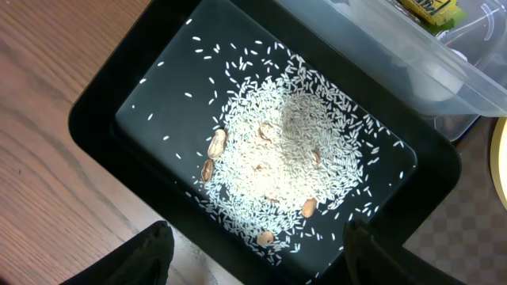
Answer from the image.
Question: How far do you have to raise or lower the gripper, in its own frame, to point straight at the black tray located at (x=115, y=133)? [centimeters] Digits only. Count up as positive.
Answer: -2.7

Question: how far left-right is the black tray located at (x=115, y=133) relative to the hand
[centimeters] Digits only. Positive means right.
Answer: -13.4

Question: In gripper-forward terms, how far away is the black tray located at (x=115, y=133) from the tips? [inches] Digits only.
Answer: 6.0

